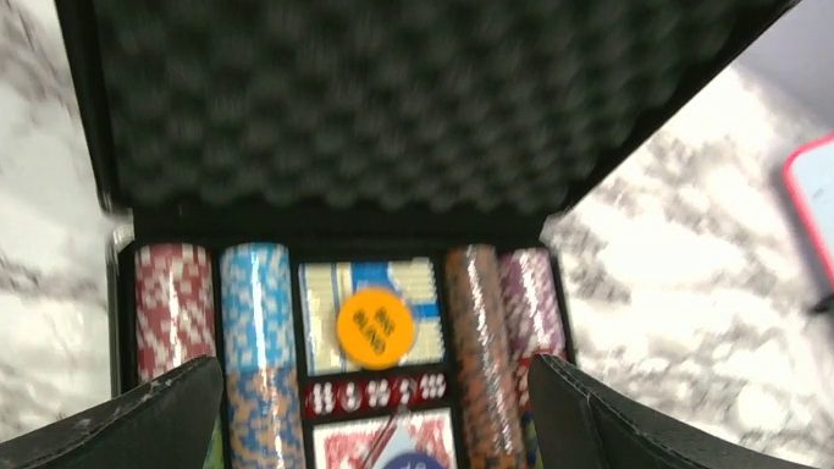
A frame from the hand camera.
Query: How far back from the lens is the orange BIG BLIND button at (374, 318)?
Result: 323 mm
Query: Give the horizontal offset in the image from the fingertips to the orange BIG BLIND button at (374, 318).
Result: 9 mm to the left
